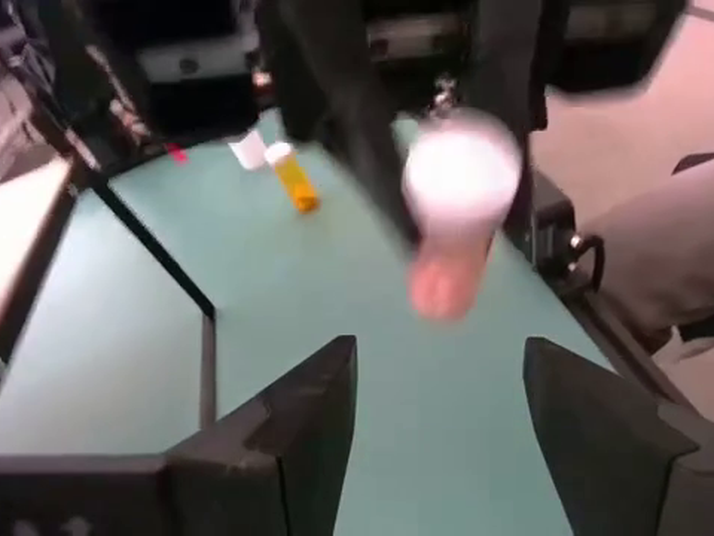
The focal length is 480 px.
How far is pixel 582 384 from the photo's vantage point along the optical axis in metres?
0.076

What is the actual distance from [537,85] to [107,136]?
2.066 ft

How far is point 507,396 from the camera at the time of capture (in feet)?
0.832

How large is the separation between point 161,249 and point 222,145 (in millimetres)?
302

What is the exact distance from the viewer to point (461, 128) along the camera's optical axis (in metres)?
0.116

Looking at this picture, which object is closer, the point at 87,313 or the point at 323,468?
the point at 323,468

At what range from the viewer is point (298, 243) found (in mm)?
423

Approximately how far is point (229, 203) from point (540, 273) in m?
0.339

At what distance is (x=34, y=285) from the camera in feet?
0.728

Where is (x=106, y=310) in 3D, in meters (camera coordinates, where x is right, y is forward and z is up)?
(-0.224, 0.450, -0.038)

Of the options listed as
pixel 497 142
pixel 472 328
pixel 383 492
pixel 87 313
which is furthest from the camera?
pixel 87 313

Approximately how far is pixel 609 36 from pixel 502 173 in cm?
9.0

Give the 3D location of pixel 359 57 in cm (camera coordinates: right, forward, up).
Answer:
(0.1, 12.7, 5.5)

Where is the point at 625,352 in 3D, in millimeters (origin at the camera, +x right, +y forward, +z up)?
(143, 243, -45)

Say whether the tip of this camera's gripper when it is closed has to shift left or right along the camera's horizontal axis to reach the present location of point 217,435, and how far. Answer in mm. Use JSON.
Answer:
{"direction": "left", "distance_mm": 38}

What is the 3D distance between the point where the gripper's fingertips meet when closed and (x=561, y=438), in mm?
32

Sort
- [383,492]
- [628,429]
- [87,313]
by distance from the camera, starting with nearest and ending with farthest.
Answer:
[628,429] < [383,492] < [87,313]

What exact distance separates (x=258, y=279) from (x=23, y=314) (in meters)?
0.209

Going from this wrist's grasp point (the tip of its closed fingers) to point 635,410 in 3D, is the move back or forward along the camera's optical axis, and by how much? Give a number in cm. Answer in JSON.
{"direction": "back", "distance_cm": 4.2}

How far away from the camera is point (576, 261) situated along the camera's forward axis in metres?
0.270

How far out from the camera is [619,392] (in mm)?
73

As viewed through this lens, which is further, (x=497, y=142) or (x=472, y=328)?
(x=472, y=328)

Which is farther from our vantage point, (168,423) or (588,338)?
(168,423)

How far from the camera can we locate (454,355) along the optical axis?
286 millimetres

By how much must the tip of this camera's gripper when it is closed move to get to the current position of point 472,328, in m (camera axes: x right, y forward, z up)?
(0.052, 0.186, -0.017)

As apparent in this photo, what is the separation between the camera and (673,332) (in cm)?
60.6

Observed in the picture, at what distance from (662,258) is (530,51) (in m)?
0.558
